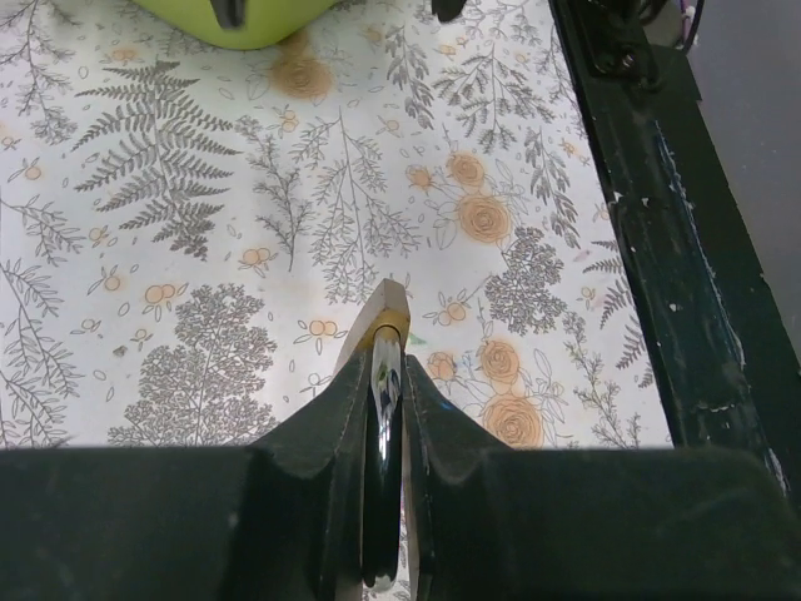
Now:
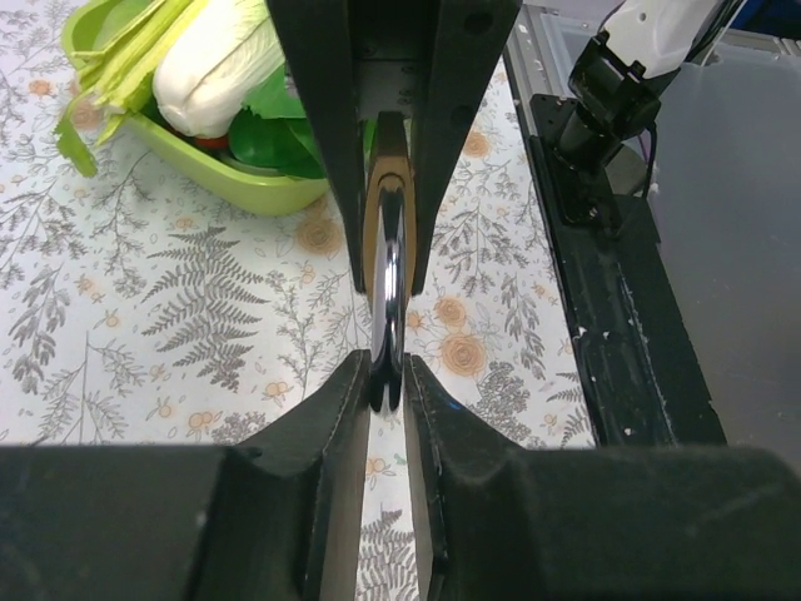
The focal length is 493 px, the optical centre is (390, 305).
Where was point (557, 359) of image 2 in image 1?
[592, 226]
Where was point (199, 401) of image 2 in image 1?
[157, 271]
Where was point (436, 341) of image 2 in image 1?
[451, 202]
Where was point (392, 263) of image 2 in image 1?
moved
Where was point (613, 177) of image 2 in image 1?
[647, 25]
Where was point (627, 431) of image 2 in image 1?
[672, 306]
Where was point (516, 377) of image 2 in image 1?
[546, 245]
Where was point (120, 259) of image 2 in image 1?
[39, 96]
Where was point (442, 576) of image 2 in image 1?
on the gripper
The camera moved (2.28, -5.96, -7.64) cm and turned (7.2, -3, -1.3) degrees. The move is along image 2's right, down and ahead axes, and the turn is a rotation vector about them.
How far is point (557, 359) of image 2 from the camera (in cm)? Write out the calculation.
Same point in image 1: (592, 226)
Lens distortion: small
Corrected for the turn = (592, 226) rotated by (-7.2, 3, 1.3) degrees = (621, 292)
Shift in y = 292 - 359 = -67 px
Pixels from centre = 292 - 305 = -13 px
Depth = (focal length · move down - pixels from centre · move ahead) / shift = (493 · (-5.96) - (-13) · (-7.64)) / (-67) = (-2938.28 - 99.32) / (-67) = -3037.6 / (-67) = 45.3 cm
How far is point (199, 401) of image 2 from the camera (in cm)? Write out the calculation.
Same point in image 1: (157, 271)
Lens distortion: small
Corrected for the turn = (157, 271) rotated by (-7.2, 3, 1.3) degrees = (188, 328)
Shift in y = 328 - 401 = -73 px
Pixels from centre = 328 - 305 = 23 px
Depth = (focal length · move down - pixels from centre · move ahead) / shift = (493 · (-5.96) - 23 · (-7.64)) / (-73) = (-2938.28 - (-175.72)) / (-73) = -2762.56 / (-73) = 37.8 cm
